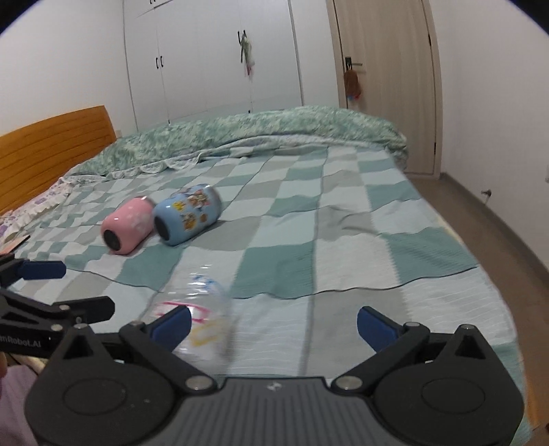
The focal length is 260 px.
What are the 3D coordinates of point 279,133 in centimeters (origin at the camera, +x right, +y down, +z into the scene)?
(1.0, -43.6, 91.1)

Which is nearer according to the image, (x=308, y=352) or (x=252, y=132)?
(x=308, y=352)

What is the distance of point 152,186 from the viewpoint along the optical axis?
783mm

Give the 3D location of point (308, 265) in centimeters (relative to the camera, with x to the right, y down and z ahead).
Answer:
(3.9, 2.2, 31.0)

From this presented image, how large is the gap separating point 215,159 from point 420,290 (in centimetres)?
88.9

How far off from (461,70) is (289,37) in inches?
53.93

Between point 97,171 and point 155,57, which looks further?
point 155,57

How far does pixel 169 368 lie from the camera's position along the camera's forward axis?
0.061m

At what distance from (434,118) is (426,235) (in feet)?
6.801

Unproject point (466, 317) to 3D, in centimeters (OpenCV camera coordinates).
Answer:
(17.5, 6.5, 18.1)

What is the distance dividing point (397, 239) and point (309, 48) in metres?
2.034

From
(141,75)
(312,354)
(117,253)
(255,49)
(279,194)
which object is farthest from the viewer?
(141,75)

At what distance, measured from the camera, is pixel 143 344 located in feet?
0.236

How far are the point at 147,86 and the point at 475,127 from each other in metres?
2.861

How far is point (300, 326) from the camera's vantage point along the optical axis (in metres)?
0.230

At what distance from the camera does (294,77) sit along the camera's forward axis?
1739 mm

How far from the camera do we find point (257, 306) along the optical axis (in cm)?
26.2

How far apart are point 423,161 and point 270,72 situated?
151.3cm

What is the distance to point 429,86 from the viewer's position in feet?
5.001

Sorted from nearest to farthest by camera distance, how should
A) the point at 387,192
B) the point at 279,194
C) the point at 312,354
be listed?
1. the point at 312,354
2. the point at 387,192
3. the point at 279,194

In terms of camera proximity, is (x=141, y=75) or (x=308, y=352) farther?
(x=141, y=75)

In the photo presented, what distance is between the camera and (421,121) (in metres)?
1.711

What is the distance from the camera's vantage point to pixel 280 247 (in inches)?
14.10
